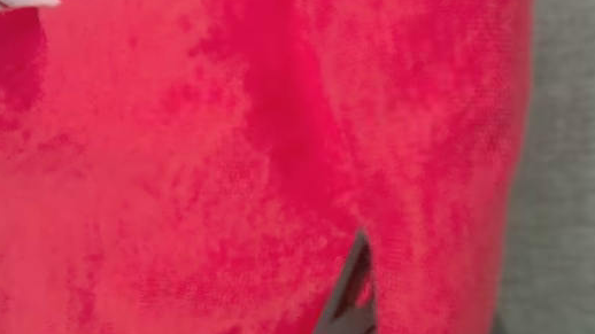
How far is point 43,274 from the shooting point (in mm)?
153

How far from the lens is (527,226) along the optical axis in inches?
4.49

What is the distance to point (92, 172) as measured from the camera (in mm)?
147

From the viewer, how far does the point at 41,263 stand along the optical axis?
153 millimetres

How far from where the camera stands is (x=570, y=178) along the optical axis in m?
0.11

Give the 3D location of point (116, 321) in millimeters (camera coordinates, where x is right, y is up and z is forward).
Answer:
(-42, -37, 140)

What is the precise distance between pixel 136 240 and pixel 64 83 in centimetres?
4.8

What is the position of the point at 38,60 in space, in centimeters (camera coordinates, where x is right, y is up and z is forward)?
(-6.8, 2.8, 16.3)

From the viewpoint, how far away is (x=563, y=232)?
0.361 feet

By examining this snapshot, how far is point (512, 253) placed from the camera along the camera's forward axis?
0.12 m

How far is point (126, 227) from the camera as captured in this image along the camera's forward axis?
0.14 meters

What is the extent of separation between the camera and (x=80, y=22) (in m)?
0.15

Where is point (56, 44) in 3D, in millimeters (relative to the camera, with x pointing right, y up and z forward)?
(-60, 31, 157)
